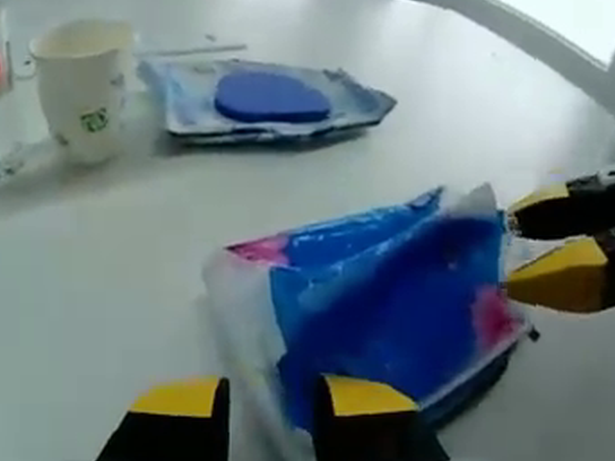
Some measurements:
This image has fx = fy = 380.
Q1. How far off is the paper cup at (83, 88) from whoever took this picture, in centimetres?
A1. 18.0

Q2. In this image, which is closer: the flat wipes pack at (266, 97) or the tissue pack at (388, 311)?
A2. tissue pack

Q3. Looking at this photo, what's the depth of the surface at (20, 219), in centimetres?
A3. 18.2

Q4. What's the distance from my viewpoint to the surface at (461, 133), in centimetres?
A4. 34.2

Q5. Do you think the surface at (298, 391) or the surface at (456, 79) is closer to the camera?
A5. surface at (298, 391)

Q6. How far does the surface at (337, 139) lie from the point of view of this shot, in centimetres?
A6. 29.3

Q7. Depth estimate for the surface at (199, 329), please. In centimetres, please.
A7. 16.8

